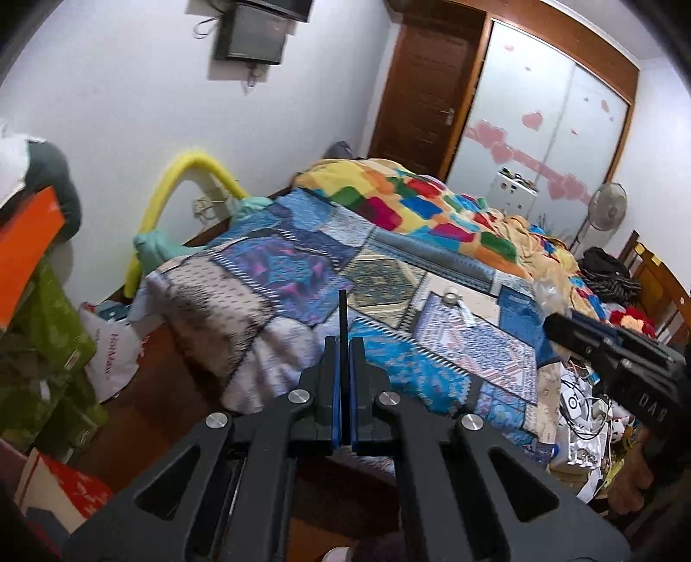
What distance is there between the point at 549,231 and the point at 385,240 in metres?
2.139

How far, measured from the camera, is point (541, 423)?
35.8 centimetres

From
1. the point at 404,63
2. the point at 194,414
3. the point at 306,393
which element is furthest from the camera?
the point at 404,63

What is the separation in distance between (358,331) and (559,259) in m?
1.243

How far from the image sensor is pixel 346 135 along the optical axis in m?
2.323

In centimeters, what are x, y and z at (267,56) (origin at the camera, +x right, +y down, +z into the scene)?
(-37.0, -105.4, 88.7)

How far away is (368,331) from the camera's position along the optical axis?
1.563 ft

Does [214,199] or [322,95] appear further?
[322,95]

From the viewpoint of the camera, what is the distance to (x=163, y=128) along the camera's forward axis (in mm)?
724

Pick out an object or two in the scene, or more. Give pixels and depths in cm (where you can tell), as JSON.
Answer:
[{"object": "orange box", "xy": [26, 255]}, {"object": "colourful blanket", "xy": [415, 203], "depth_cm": 93.2}, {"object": "patchwork bedspread", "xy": [277, 260], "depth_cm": 53.8}, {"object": "thin flat black card", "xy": [342, 320]}, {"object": "white shopping bag", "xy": [115, 355]}]

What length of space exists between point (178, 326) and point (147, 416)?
0.477 m

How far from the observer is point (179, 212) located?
39.99 inches

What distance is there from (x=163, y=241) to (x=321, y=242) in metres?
0.585

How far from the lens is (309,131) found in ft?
5.649

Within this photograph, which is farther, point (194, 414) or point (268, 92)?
point (268, 92)

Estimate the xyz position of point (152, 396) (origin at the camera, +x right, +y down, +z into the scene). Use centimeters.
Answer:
(-64.8, 39.4, 64.7)

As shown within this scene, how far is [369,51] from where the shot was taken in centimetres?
182.6

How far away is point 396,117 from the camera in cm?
251.1
